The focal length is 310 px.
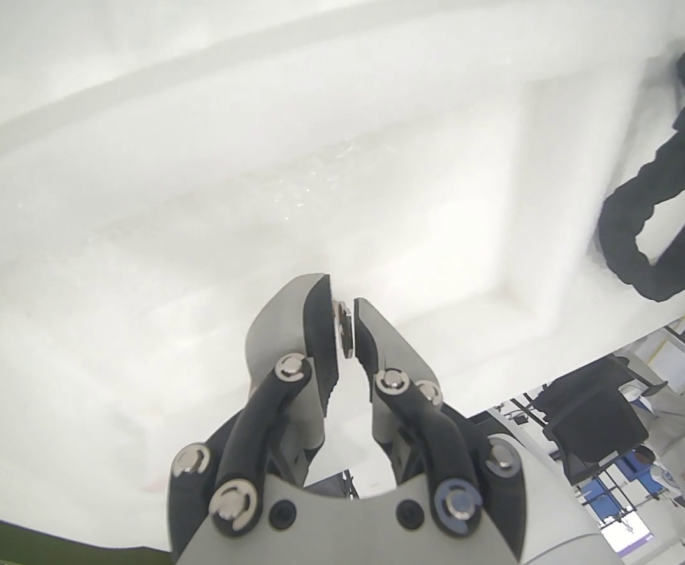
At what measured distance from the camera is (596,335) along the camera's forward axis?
0.322m

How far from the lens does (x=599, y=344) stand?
336 mm

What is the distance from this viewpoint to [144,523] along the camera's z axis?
0.958 feet

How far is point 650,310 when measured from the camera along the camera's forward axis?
32.7 cm
